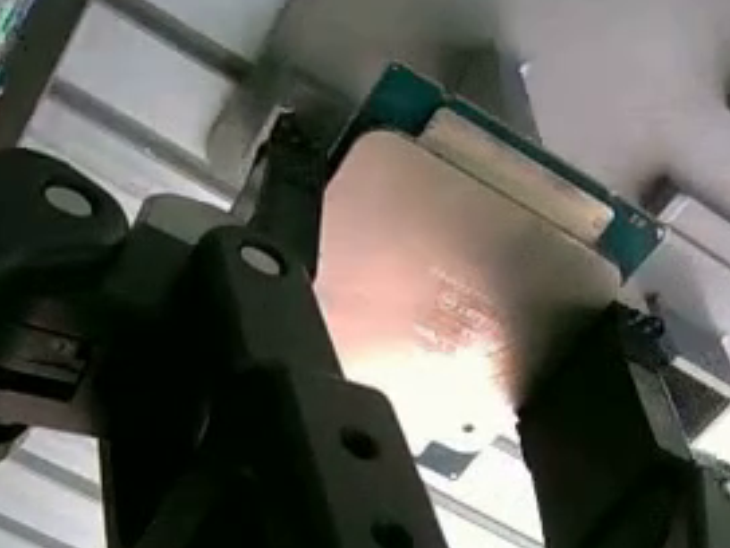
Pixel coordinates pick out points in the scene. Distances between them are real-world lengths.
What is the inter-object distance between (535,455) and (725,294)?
0.277 meters

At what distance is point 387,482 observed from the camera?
3.22 inches

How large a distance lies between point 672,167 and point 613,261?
249mm

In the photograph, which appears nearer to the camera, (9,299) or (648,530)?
(9,299)

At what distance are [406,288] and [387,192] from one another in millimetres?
14

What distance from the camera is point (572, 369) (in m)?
0.149

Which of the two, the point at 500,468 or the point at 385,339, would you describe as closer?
the point at 385,339

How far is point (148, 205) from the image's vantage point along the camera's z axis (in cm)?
12.1

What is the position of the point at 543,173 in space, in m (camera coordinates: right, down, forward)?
(0.023, -0.013, 0.138)

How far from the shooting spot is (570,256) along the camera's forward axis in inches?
5.61

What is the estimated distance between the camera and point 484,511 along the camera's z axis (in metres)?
0.464

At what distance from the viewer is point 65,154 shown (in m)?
0.389

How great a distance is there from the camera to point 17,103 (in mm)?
359

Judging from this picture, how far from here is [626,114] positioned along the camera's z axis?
37.0cm

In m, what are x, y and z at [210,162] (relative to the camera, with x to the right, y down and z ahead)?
(-0.055, -0.039, 0.384)

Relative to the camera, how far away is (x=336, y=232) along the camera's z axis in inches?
5.54

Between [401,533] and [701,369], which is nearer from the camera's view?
[401,533]

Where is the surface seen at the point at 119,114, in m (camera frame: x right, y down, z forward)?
(-0.087, -0.056, 0.381)

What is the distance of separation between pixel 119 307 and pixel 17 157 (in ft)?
0.068

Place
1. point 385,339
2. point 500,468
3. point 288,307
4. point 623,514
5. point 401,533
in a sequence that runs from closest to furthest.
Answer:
point 401,533
point 288,307
point 623,514
point 385,339
point 500,468

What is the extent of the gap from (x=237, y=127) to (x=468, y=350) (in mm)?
244

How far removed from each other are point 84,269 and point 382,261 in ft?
0.163

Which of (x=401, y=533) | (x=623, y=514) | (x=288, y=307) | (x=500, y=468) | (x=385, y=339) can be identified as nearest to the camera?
(x=401, y=533)
